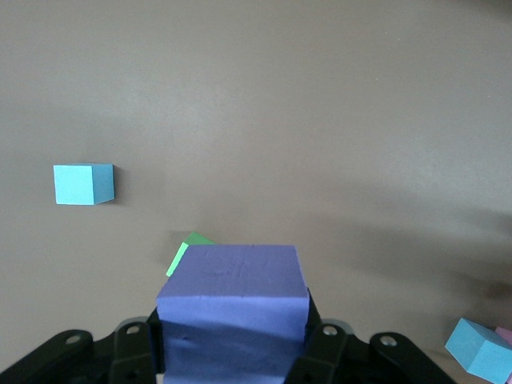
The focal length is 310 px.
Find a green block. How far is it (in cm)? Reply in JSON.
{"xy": [194, 236], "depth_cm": 50.3}
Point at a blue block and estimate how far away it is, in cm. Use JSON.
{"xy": [482, 352], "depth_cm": 45.6}
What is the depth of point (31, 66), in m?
0.495
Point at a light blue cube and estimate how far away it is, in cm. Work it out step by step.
Location: (82, 184)
Edges: (84, 163), (84, 204)
Apparent span = 204 - 163 = 41 px
Real span: about 6.1 cm
Distance from the camera = focal length * real span / apparent span = 310 * 6.1 / 41 = 46.1 cm
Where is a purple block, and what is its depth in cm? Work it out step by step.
Location: (234, 302)
Edges: (158, 314), (307, 314)
Apparent span = 307 - 158 = 149 px
Real span: about 5.9 cm
Distance from the camera = focal length * real span / apparent span = 310 * 5.9 / 149 = 12.3 cm
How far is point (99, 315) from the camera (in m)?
0.554
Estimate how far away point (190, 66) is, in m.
0.483
